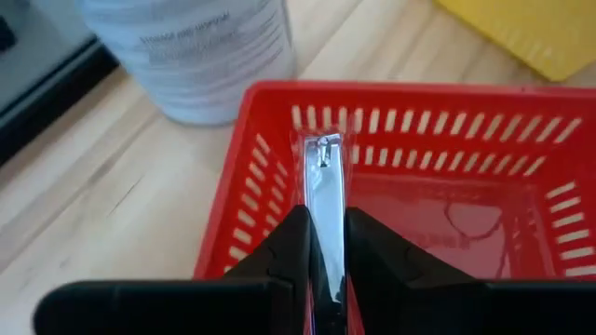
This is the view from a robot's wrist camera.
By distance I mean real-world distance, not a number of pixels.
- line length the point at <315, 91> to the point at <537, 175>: 11.2 cm
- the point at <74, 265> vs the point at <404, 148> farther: The point at <74, 265>
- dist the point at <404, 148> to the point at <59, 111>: 23.3 cm
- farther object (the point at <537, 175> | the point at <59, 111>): The point at <59, 111>
